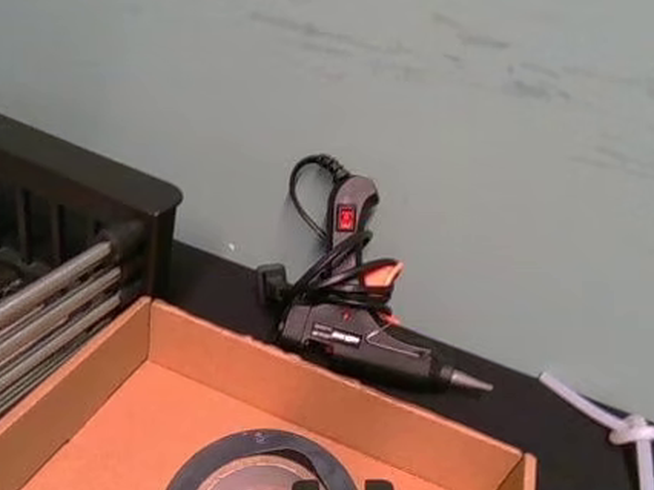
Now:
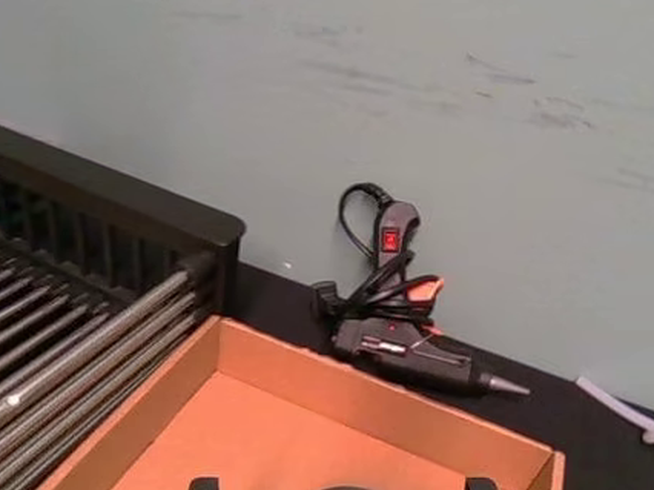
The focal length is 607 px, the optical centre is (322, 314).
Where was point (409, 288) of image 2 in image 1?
[365, 272]
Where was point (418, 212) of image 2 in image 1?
[377, 188]
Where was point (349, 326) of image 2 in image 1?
[298, 313]
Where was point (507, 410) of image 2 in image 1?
[470, 408]
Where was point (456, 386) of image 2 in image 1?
[415, 381]
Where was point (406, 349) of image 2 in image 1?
[360, 339]
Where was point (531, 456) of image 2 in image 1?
[498, 460]
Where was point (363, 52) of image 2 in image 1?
[320, 6]
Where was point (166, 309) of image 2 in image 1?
[85, 286]
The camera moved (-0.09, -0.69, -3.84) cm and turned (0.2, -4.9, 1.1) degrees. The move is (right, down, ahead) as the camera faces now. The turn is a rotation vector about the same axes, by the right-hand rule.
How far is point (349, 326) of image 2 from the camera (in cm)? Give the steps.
In image 1: (298, 313)
Lens distortion: small
With the camera's turn undone = (298, 313) rotated by (-0.2, 4.9, -1.1) degrees = (350, 315)
Shift in y = 315 - 326 = -11 px
Pixels from centre = 315 - 314 = 1 px
Depth = (focal length * move down - pixels from centre * move ahead) / shift = (607 * (-0.69) - 1 * (-3.84)) / (-11) = (-418.83 - (-3.84)) / (-11) = -414.99 / (-11) = 37.7 cm
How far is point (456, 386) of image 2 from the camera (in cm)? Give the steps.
In image 1: (415, 381)
Lens distortion: small
With the camera's turn undone = (415, 381) rotated by (-0.2, 4.9, -1.1) degrees = (470, 382)
Shift in x = 470 - 456 = 14 px
Pixels from centre = 470 - 322 = 148 px
Depth = (focal length * move right - pixels from centre * move ahead) / shift = (607 * (-0.09) - 148 * (-3.84)) / 14 = (-54.63 - (-568.32)) / 14 = 513.69 / 14 = 36.7 cm
